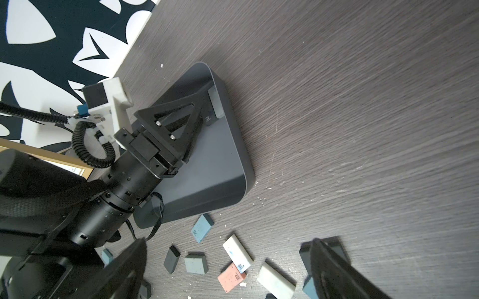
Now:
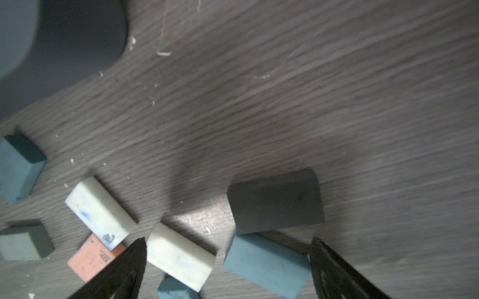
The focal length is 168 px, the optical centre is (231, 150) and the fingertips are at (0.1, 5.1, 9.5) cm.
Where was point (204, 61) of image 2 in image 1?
[285, 192]
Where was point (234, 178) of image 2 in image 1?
[302, 243]
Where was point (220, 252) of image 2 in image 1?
[297, 284]
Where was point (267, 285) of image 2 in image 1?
out of view
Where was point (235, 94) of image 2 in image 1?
[299, 206]
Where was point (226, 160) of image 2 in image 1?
[297, 233]
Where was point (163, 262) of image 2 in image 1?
[267, 285]
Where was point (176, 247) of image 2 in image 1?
[274, 276]
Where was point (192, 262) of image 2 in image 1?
[283, 287]
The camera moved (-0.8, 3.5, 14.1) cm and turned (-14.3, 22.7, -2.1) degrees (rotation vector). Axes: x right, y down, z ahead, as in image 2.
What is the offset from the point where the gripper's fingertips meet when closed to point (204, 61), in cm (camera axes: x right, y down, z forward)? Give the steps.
Match in image 1: (285, 192)
Lens distortion: small, but non-square pixels can throw off triangulation
Estimated depth ~ 8.2 cm
Right of the camera ~ -1.3 cm
Down from the camera ~ -4.1 cm
Offset = (right, down, depth) - fingertips = (-1.3, -4.1, 8.2) - (0.1, 5.1, 9.5) = (-1.4, -9.2, -1.3) cm
If I closed now, would that point be between the fingertips? no
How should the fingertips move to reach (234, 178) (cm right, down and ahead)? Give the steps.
Match in image 1: (302, 243)
Lens distortion: small, but non-square pixels can throw off triangulation
Estimated depth ~ 9.5 cm
Right of the camera = (x - centre x) * depth / focal length = (234 - 231) * 9.5 / 168 = 0.2 cm
Down from the camera = (y - centre y) * depth / focal length = (178 - 150) * 9.5 / 168 = 1.6 cm
Offset = (right, down, depth) - fingertips = (0.2, 1.6, 9.5) - (0.1, 5.1, 9.5) = (0.1, -3.5, 0.0) cm
If I closed now, would that point be between the fingertips? no
